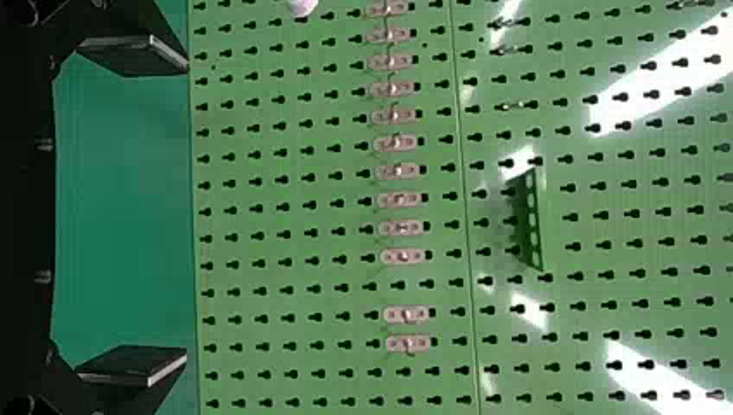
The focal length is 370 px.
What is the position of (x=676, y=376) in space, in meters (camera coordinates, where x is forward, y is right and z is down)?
(0.606, 0.506, 0.271)

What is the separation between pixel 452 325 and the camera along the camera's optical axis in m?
0.644

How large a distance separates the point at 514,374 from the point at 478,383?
0.206 feet

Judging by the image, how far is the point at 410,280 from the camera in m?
0.655

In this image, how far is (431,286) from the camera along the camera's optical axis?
676 millimetres

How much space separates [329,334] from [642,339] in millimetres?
526

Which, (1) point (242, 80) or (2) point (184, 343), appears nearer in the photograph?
(2) point (184, 343)

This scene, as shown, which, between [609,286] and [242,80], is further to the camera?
[242,80]

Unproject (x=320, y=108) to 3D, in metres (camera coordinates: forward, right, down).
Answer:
(0.685, -0.087, -0.189)

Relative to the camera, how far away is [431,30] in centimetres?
67.1

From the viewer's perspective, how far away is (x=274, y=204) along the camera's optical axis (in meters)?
0.685

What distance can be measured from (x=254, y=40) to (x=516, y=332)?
0.709m

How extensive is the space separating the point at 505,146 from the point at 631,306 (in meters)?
0.340

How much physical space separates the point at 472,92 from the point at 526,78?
10.2 centimetres

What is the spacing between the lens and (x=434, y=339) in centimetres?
66.5

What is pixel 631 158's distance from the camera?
64.4 centimetres

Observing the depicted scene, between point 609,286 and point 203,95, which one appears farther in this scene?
point 203,95

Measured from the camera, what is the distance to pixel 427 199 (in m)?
0.680

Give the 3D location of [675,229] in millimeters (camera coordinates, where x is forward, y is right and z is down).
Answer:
(616, 512, 30)

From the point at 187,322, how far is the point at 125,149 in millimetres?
317

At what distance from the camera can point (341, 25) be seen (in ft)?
2.258
